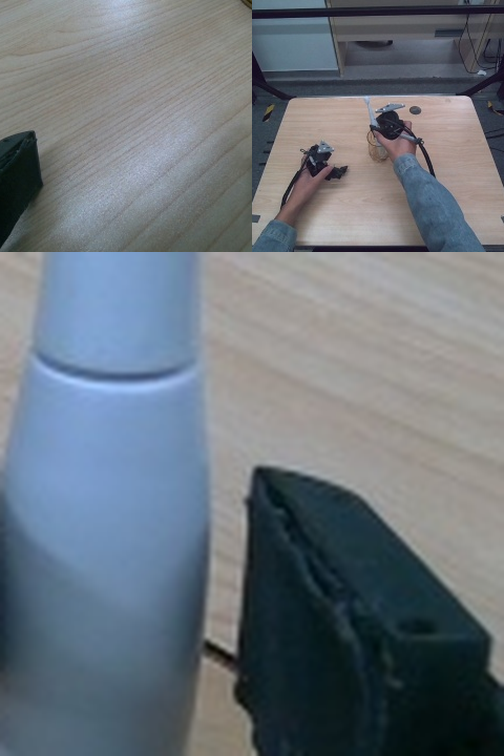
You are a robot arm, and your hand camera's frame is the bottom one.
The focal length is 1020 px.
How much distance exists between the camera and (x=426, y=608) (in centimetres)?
7.9

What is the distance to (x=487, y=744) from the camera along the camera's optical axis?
2.93 inches

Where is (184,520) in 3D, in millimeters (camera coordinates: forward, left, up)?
(87, 6, -1)

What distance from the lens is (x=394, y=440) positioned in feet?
0.914

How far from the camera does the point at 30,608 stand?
87 millimetres

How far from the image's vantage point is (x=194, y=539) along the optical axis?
8.9 cm

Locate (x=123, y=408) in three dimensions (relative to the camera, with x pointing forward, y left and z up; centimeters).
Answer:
(8.1, 1.0, 0.8)

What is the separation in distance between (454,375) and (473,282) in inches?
1.54

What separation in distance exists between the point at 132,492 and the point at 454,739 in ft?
0.099

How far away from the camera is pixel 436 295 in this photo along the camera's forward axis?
1.023ft

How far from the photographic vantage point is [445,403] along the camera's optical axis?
0.945 ft

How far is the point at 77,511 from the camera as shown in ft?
0.274

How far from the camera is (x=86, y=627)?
3.43 inches

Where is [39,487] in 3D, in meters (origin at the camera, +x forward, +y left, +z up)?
(0.084, 0.018, 0.001)

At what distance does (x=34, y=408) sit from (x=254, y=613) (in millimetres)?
29

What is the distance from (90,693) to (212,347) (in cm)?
20.7

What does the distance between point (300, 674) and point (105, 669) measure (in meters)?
0.017
